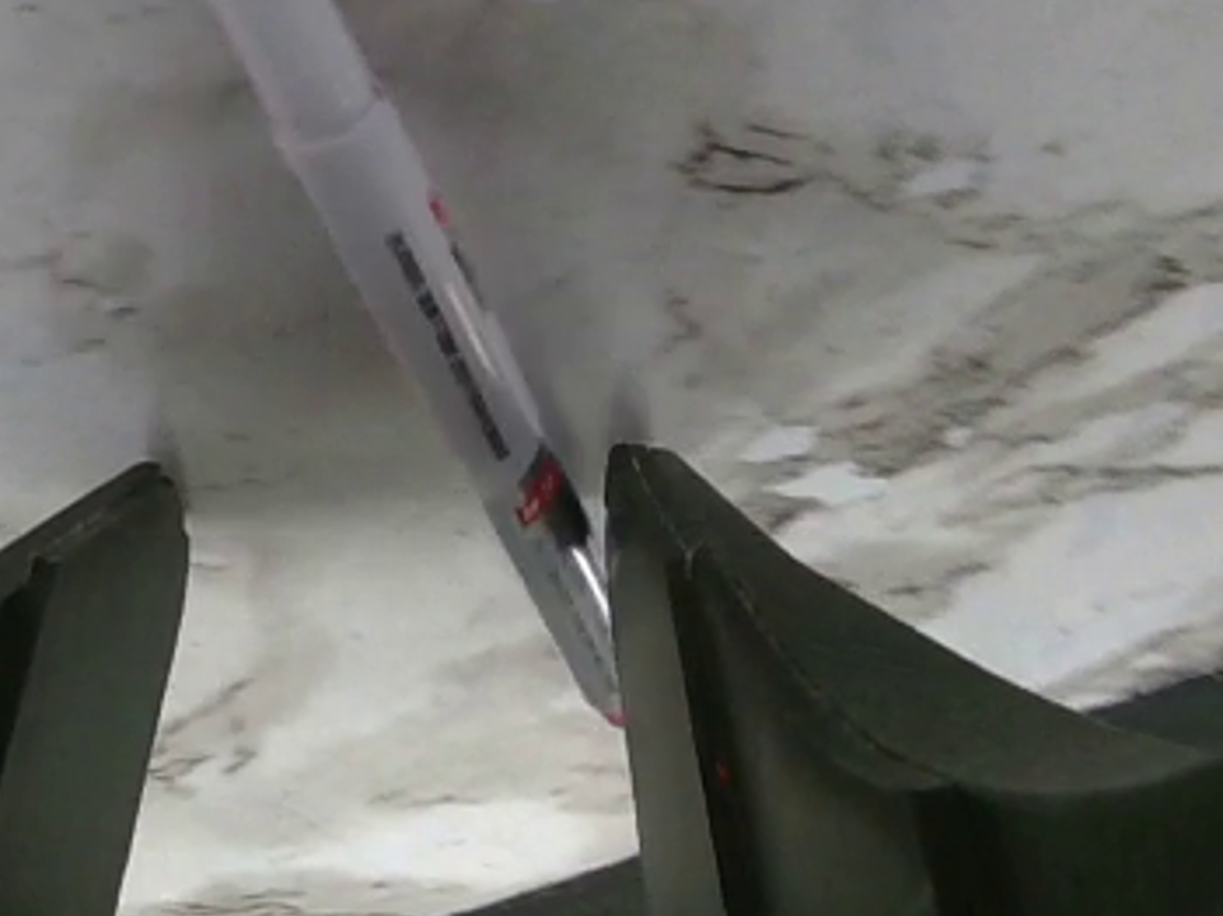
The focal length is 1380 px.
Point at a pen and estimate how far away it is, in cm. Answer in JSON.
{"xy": [337, 127], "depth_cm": 11.6}
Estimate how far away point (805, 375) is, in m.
0.145
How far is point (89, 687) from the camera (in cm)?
11.0
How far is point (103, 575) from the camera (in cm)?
11.7
